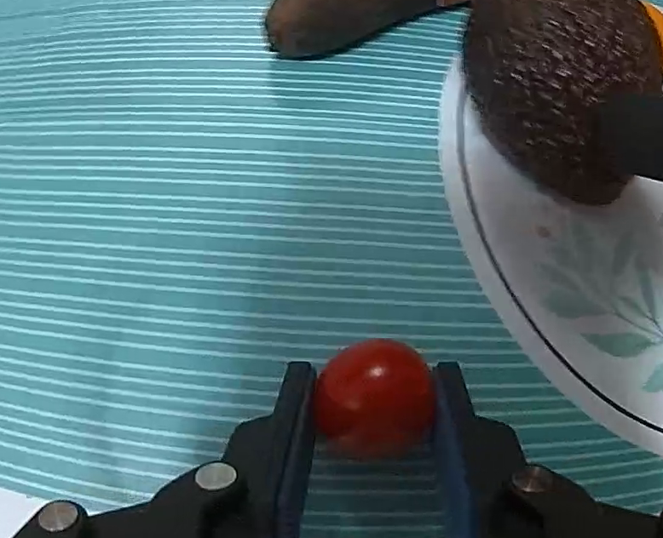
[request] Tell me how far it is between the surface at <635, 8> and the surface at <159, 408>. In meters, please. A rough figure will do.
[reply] approximately 0.17 m
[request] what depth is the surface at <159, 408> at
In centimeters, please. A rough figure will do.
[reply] approximately 13 cm
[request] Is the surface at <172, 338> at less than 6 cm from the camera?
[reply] no
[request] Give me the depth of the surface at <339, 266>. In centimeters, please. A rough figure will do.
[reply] approximately 14 cm
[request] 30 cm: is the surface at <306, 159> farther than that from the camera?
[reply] no
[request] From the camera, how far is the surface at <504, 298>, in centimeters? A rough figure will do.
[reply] approximately 14 cm
